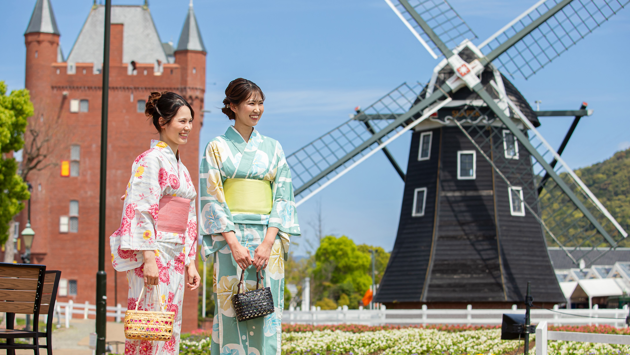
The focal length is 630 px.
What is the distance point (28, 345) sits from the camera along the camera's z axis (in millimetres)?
3936

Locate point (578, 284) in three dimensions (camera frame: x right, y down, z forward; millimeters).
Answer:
(16519, 6710, 39281)

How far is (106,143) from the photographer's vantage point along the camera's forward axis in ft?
34.3

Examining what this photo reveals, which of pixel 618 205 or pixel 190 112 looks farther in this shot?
pixel 618 205

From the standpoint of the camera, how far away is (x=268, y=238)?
408cm

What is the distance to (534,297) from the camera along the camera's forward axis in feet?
60.1

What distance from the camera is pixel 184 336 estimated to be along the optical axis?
12.1m

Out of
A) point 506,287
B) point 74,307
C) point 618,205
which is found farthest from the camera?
point 618,205

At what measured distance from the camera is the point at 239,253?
13.0 feet

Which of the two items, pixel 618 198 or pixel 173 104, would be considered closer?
pixel 173 104

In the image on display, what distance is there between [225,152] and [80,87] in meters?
33.2

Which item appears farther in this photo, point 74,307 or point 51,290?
point 74,307

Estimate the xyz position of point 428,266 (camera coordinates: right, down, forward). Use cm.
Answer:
(333, 260, 1842)

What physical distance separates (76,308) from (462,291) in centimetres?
2210

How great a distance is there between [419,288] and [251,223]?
586 inches

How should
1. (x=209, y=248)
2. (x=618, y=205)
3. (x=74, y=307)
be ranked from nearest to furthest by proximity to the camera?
(x=209, y=248)
(x=74, y=307)
(x=618, y=205)

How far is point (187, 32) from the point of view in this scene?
34906mm

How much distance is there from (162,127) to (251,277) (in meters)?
1.22

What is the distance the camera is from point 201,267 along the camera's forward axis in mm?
64562

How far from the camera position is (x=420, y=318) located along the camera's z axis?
16.8 metres

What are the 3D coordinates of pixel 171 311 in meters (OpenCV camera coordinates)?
(-0.90, 0.84, 3.93)

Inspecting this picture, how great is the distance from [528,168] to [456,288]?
14.1 feet

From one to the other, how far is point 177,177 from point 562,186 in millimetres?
15657
